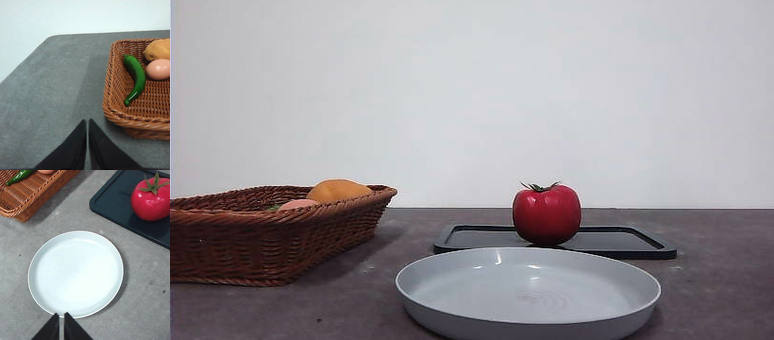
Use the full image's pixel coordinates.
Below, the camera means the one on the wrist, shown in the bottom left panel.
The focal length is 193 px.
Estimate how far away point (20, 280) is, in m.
0.418
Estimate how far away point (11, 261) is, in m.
0.446
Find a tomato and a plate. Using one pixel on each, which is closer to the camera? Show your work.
Tomato: at (155, 199), depth ≈ 34.5 cm
Plate: at (75, 273), depth ≈ 38.7 cm
Comparison: 34.5 < 38.7
Answer: tomato
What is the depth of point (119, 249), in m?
0.391
